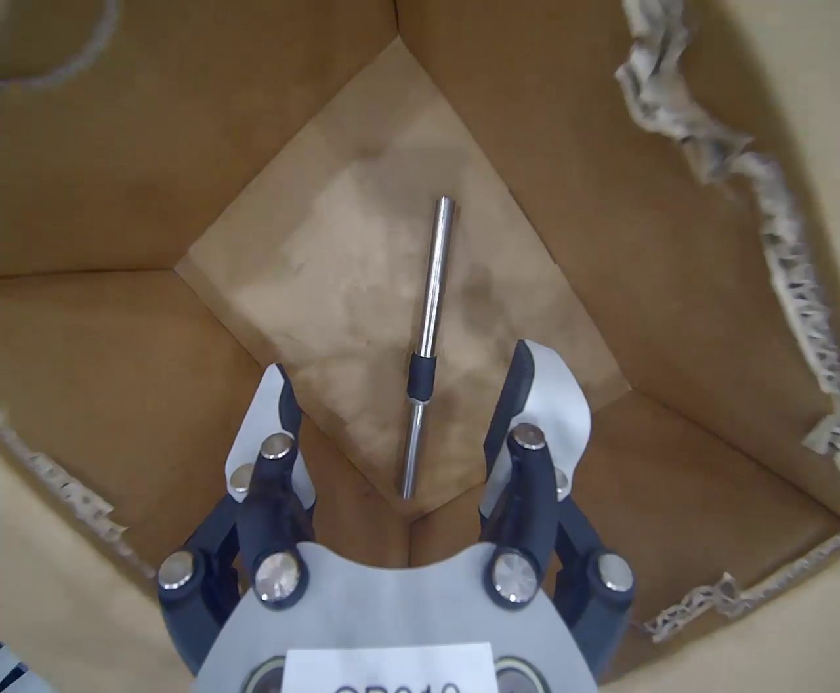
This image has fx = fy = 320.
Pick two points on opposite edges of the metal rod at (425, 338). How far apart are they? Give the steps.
Actual span ≈ 22.9 cm
Edges: (407, 498), (442, 196)
Apparent span = √((442 - 407)² + (498 - 196)²) = 304 px
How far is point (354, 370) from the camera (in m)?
0.250
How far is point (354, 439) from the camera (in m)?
0.267
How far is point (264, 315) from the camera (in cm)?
24.0
